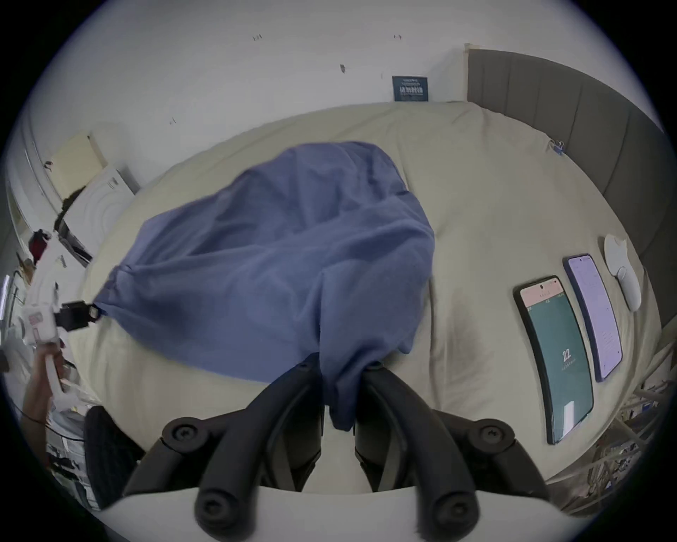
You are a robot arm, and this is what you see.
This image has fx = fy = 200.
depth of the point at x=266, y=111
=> Approx. 727 millimetres
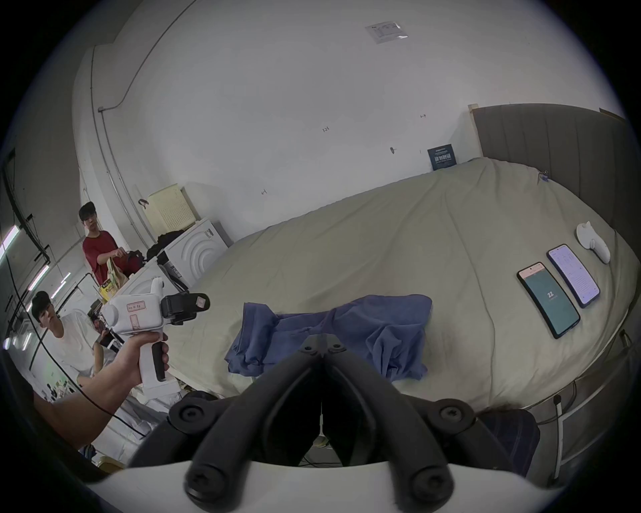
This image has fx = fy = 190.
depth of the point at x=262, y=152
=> Approx. 1211 millimetres
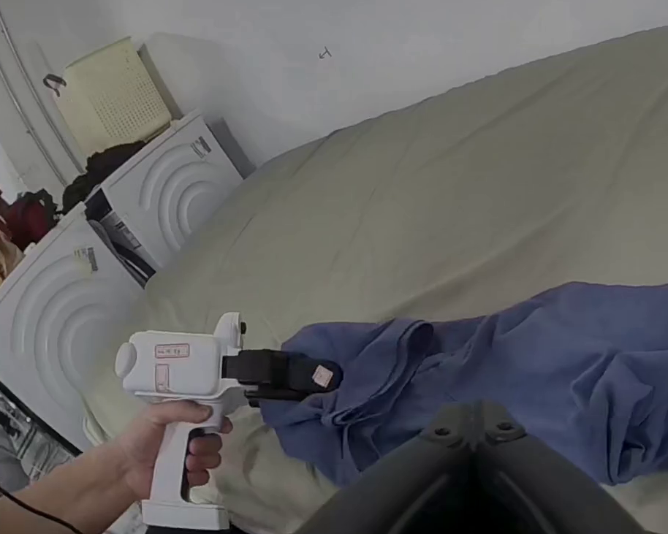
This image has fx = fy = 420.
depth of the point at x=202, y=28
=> Approx. 1507 millimetres
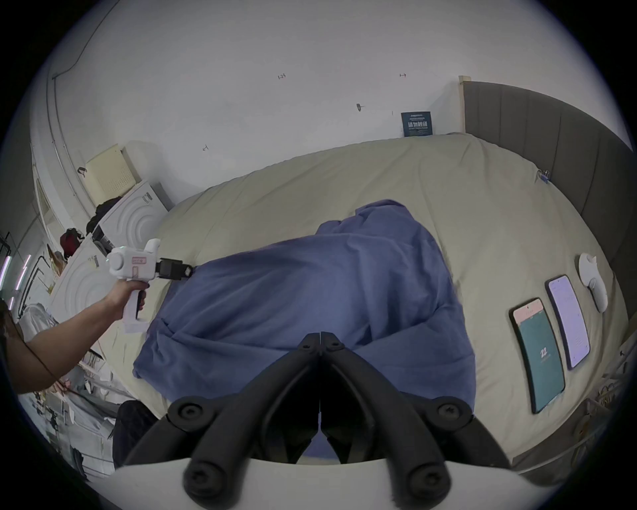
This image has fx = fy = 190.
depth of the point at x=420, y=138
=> Approx. 725 millimetres
